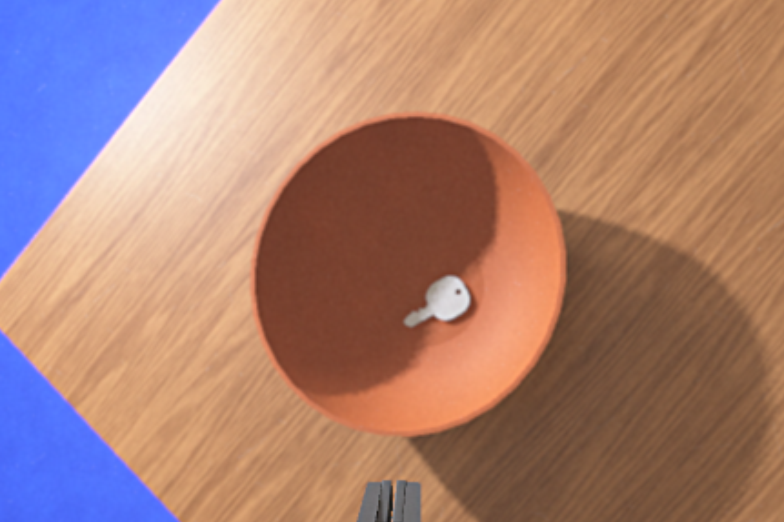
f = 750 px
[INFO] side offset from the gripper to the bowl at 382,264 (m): 0.030 to the left
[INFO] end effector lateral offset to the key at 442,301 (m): 0.011 to the right
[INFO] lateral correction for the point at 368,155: left
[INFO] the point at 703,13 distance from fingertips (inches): 16.9
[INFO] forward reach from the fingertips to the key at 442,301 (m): 0.320
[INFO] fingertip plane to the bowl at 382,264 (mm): 343
